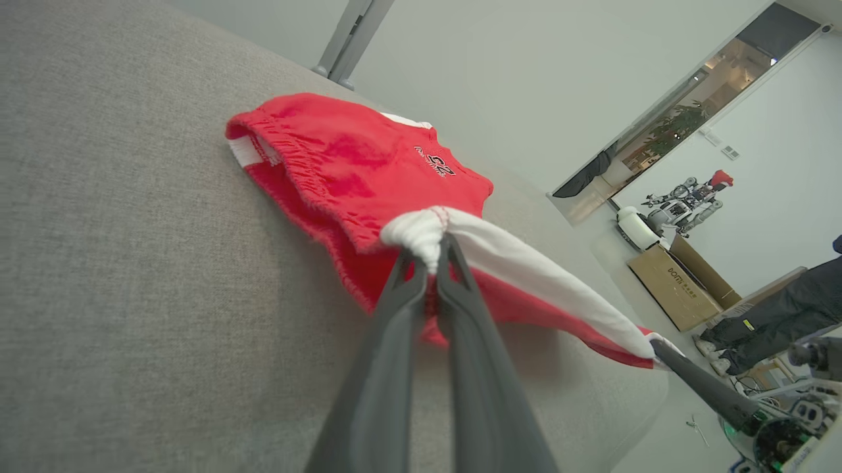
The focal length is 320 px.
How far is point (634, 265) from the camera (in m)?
2.676
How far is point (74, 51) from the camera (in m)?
0.182
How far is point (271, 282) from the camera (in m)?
0.170
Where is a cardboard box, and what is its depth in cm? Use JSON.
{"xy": [688, 288], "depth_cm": 232.4}
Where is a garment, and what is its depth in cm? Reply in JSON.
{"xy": [358, 173], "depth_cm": 21.9}
